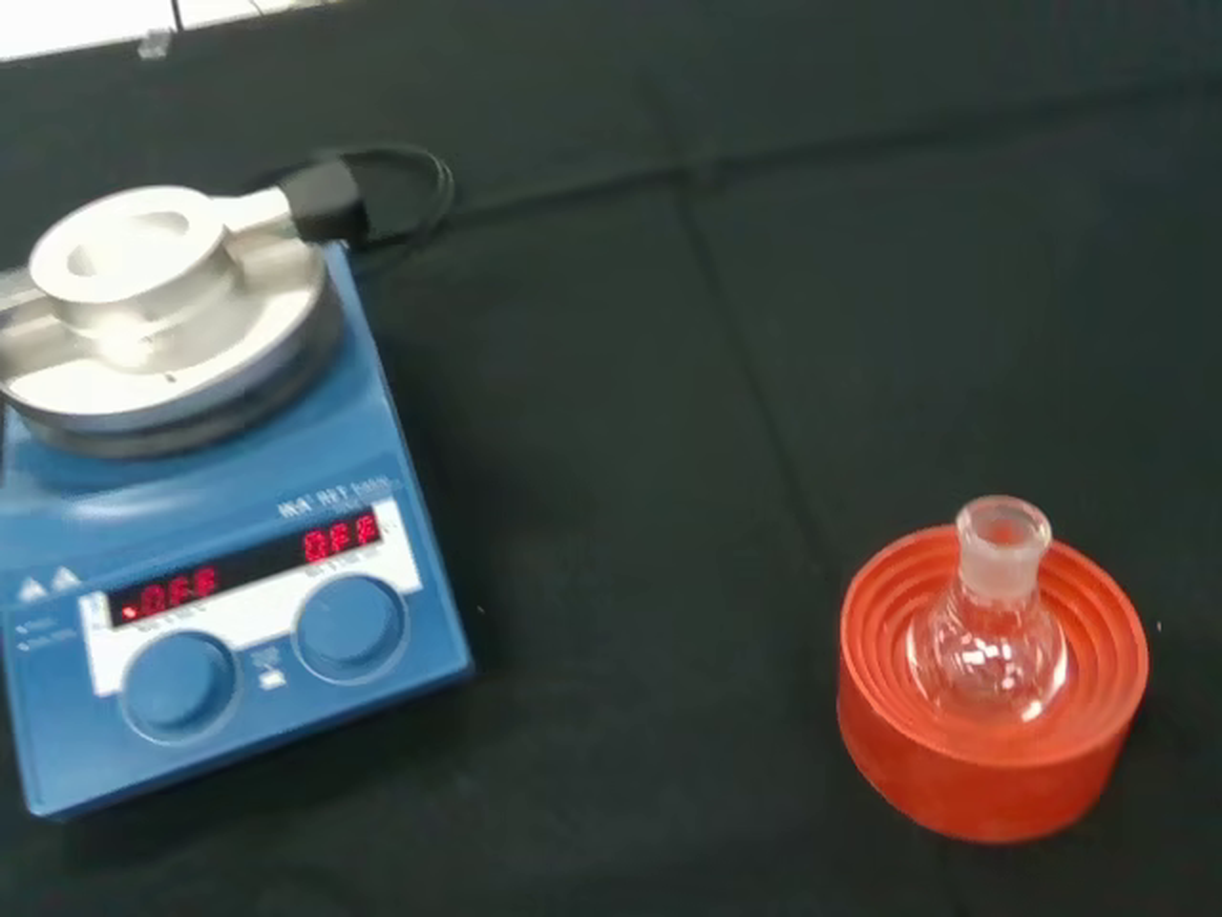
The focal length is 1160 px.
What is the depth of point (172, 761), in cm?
40.8
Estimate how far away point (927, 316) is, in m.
0.57
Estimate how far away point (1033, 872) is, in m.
0.38
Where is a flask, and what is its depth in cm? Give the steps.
Location: (991, 642)
Opposite edges: (987, 497), (987, 721)
Size in pixels = 721 - 497 = 224 px
Actual size ~ 7.4 cm
Distance = focal length * actual size / size in pixels = 1160 * 7.4 / 224 = 38.3 cm
